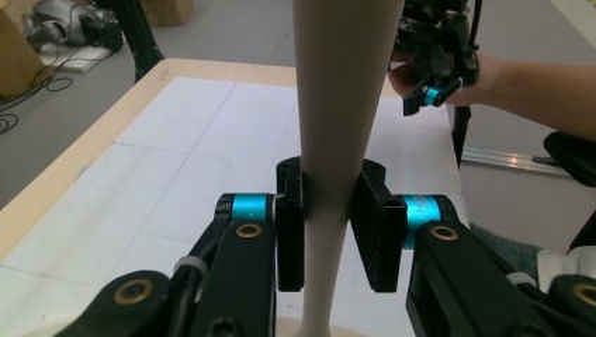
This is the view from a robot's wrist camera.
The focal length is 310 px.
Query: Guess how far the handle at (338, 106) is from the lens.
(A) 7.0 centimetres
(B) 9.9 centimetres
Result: A
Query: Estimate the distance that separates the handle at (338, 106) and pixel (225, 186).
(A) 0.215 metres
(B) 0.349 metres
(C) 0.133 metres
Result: B
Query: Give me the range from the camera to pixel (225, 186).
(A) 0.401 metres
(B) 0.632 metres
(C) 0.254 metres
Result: A
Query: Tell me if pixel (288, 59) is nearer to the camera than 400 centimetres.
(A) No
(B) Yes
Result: B
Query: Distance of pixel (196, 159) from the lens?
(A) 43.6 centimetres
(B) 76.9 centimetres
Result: A
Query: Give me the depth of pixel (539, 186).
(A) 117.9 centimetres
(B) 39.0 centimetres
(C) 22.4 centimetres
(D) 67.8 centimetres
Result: A
